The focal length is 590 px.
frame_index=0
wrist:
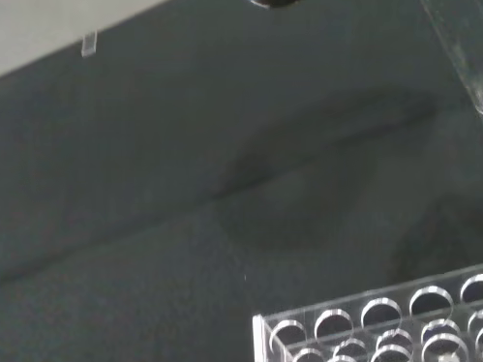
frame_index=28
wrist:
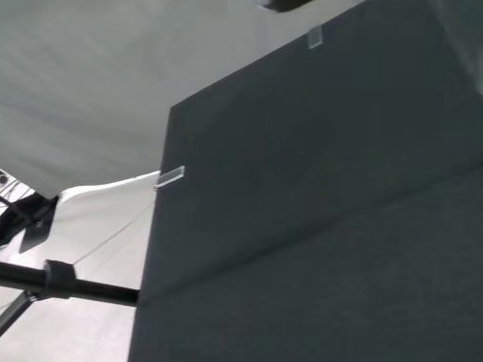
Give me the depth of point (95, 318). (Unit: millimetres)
It's 1676 mm away.

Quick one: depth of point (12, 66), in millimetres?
The camera is 1718 mm from point (12, 66).

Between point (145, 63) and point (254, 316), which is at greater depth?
That's point (145, 63).

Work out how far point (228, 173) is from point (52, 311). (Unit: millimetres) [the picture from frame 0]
About 179 mm, straight-line.

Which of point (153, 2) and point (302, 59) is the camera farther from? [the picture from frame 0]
Point (153, 2).

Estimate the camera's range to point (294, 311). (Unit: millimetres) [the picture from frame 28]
Its depth is about 514 mm.

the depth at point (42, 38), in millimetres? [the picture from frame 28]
Maybe 1624 mm.

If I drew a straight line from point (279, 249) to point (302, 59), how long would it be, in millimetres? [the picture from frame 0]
~211 mm

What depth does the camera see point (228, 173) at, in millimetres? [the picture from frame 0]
Its depth is about 497 mm.

